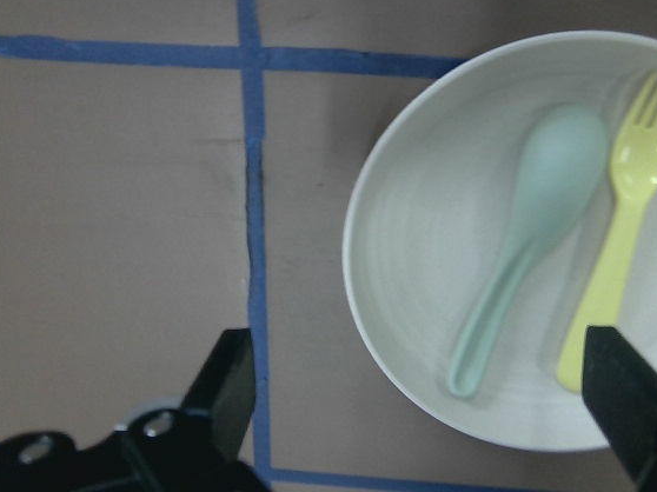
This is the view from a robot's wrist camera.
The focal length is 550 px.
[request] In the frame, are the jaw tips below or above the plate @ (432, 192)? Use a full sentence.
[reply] In the frame, the jaw tips are below the plate @ (432, 192).
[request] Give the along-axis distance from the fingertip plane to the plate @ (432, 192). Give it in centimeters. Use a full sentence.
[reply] The forward distance from the fingertips along the gripper's axis to the plate @ (432, 192) is 10.9 centimeters.
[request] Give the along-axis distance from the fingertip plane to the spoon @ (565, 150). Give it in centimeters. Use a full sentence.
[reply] The forward distance from the fingertips along the gripper's axis to the spoon @ (565, 150) is 10.4 centimeters.
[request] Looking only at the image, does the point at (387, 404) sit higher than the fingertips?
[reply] No.
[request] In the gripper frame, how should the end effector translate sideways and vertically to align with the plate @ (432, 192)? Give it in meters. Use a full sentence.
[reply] The alignment correction needed for the plate @ (432, 192) in the end effector's frame is 0.012 meters right and 0.024 meters up.
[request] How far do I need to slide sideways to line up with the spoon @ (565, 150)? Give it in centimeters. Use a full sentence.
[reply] The lateral offset of the spoon @ (565, 150) from the gripper fingertips is 7.1 centimeters right.
